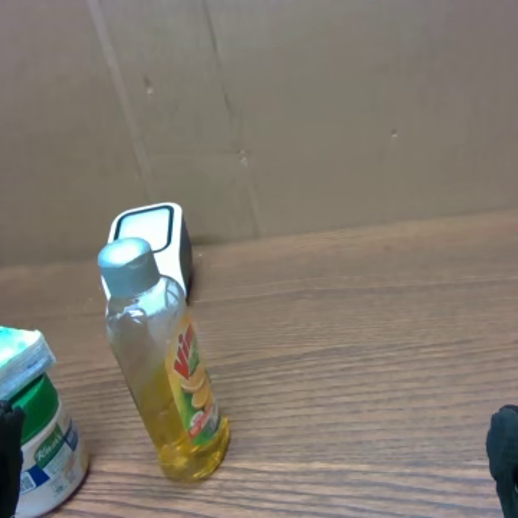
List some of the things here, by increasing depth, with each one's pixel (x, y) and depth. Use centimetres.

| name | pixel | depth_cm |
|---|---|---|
| clear plastic bottle | [151, 334] | 26.3 |
| white jar | [55, 456] | 29.8 |

